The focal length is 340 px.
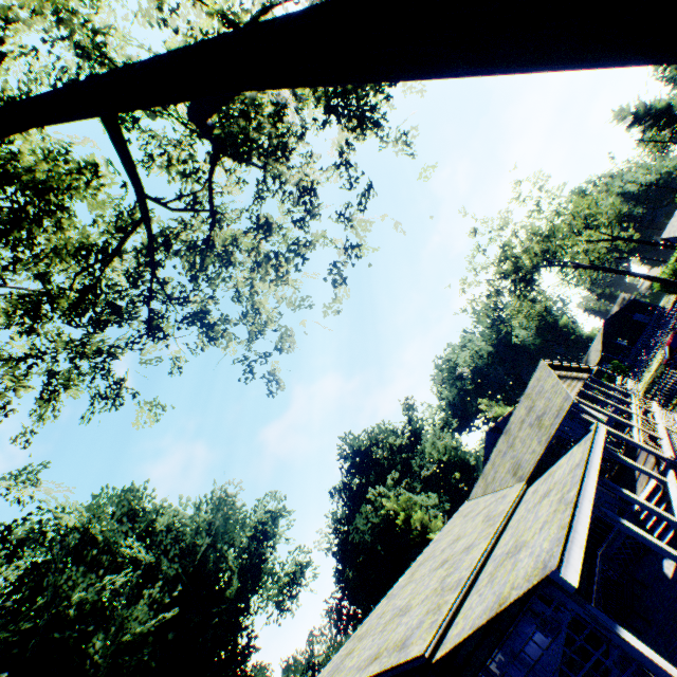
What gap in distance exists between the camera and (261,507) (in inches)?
1364

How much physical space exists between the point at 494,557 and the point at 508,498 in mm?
5109

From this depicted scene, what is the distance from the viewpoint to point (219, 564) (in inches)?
1291

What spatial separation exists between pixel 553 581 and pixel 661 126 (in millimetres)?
98751

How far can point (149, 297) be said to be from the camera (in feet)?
26.3

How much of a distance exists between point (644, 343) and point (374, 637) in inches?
2661

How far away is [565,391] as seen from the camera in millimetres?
14734

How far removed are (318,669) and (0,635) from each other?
5772 centimetres

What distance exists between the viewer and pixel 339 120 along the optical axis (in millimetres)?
6797

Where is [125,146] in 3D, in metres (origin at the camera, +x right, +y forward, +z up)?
(-3.17, 5.03, 2.85)

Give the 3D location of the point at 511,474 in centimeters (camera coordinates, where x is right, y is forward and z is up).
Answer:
(866, 1695, -681)

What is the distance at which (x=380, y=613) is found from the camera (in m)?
13.2

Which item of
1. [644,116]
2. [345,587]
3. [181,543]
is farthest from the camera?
[644,116]

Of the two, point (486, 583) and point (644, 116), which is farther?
point (644, 116)

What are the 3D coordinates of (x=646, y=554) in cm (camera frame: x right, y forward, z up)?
(1181, 1296, -828)

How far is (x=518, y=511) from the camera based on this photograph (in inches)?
494

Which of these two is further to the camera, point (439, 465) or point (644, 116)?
point (644, 116)

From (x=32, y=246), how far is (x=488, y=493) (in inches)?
883

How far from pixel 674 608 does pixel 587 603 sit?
664cm

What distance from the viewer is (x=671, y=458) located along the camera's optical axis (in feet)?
40.9

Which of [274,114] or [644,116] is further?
[644,116]

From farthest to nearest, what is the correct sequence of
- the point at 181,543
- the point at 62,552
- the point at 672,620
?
the point at 181,543
the point at 62,552
the point at 672,620

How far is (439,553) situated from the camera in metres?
14.8
